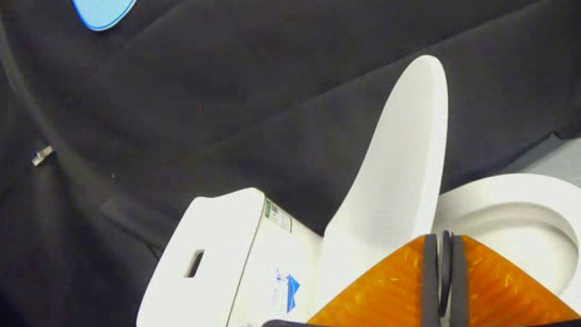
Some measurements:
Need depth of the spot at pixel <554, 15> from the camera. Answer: 22.2 inches.
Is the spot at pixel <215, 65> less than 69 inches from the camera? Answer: Yes.
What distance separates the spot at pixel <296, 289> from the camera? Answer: 21.0 inches.
